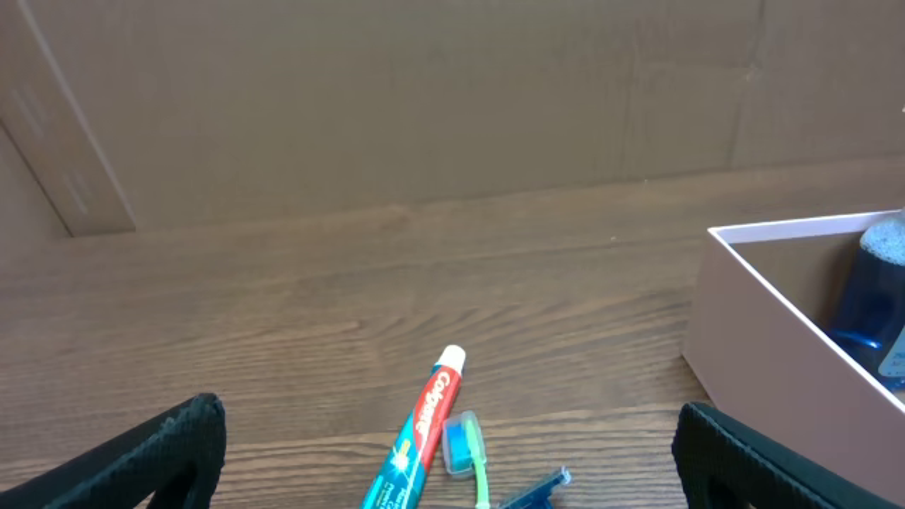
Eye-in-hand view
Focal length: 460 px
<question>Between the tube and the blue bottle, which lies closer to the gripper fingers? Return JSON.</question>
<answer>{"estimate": "tube"}</answer>
